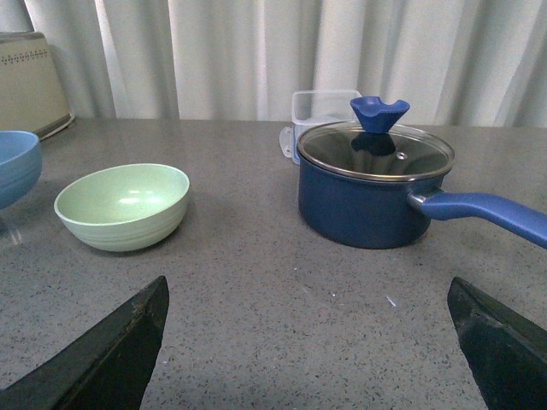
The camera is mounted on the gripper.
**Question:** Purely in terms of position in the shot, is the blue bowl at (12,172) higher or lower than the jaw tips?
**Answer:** In the shot, the blue bowl at (12,172) appears higher than the jaw tips.

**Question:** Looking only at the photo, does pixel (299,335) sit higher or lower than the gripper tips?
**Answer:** Pixel (299,335) is lower in the photo.

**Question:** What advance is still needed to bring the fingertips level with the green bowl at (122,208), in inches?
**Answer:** Roughly 11.2 in.

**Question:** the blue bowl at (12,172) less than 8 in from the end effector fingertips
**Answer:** No

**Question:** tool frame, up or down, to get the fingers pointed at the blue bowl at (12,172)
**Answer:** Shift down.

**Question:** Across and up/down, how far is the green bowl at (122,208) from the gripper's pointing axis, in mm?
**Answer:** Move 195 mm left and 139 mm down.

